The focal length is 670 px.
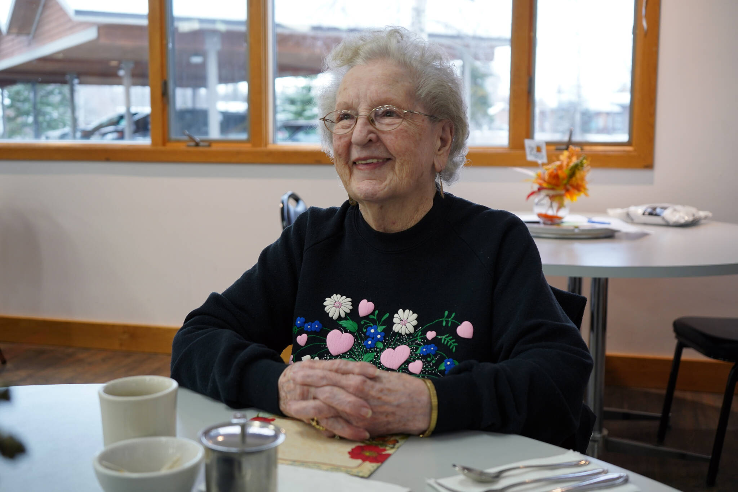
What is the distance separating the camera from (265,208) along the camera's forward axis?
377 centimetres

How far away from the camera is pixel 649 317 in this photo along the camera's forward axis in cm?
335

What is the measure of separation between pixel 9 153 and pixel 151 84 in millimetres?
1018

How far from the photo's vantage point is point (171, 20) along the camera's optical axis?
153 inches

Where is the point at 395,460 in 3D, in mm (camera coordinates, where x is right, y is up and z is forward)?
(32, -263, 827)

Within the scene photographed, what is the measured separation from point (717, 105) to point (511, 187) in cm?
103

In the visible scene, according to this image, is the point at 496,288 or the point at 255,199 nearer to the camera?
the point at 496,288

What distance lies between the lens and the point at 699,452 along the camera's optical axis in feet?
8.53

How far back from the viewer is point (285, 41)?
383cm

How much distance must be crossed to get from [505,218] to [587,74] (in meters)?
2.47

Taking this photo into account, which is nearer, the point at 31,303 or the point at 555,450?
the point at 555,450

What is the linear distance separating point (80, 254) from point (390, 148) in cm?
326

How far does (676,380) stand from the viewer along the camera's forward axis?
3018 millimetres

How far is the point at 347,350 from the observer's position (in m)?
1.21

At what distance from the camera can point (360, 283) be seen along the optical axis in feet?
4.13

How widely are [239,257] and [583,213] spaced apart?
6.17 ft

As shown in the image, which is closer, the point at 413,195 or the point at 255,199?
the point at 413,195

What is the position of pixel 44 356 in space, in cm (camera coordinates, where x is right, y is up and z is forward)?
(-187, -64, 388)

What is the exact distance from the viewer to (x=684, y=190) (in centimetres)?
326

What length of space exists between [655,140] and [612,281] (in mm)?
715

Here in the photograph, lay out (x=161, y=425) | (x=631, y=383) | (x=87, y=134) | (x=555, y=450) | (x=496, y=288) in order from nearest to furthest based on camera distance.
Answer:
(x=161, y=425)
(x=555, y=450)
(x=496, y=288)
(x=631, y=383)
(x=87, y=134)

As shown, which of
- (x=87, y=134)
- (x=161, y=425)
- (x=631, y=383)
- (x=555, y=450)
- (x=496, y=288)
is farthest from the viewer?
(x=87, y=134)

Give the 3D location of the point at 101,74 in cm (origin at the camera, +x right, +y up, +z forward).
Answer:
(-163, 105, 410)
